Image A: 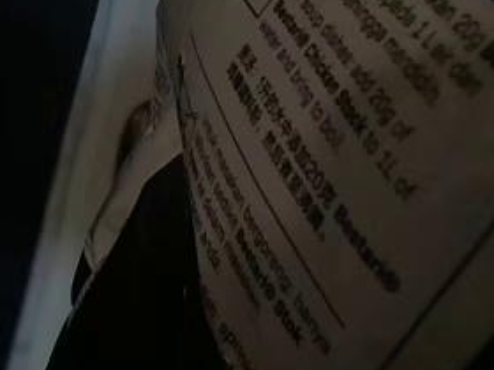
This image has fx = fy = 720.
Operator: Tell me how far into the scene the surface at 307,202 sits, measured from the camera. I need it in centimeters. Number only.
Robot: 6.9
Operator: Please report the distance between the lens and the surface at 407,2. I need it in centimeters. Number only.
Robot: 6.8
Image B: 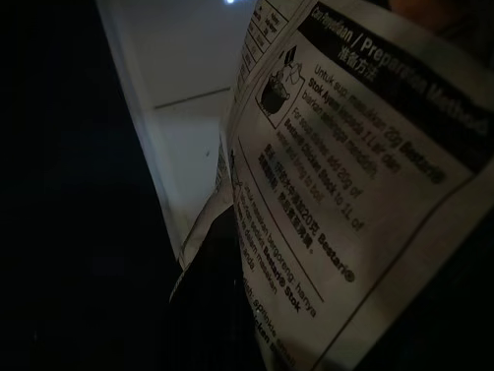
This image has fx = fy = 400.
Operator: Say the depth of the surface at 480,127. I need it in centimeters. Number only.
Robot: 6.3
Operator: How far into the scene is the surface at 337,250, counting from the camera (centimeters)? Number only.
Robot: 6.6
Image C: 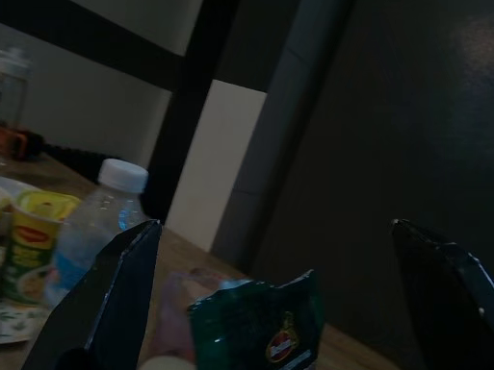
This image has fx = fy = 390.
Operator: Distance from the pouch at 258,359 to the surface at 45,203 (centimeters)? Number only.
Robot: 29.8
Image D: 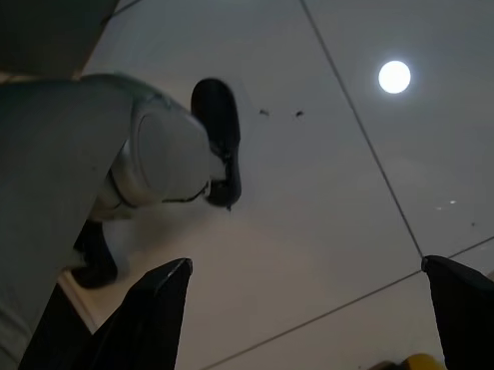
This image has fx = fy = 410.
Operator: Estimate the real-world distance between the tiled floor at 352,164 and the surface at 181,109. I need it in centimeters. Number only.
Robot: 37.4
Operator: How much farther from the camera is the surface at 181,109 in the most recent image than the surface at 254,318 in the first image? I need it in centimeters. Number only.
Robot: 25.7
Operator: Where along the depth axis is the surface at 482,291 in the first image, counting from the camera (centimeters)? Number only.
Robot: 7.3
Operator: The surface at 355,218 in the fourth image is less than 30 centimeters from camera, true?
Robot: no
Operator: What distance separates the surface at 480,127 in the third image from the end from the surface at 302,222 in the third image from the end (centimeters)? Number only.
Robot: 3.2
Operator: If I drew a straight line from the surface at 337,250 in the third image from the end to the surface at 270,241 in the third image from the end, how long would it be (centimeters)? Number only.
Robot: 1.2
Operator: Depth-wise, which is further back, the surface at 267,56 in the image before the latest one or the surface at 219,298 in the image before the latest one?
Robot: surface at 267,56 in the image before the latest one
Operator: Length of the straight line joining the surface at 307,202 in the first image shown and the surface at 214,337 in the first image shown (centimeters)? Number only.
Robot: 1.8
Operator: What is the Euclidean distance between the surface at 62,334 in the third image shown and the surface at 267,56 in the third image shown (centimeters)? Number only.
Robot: 70.6
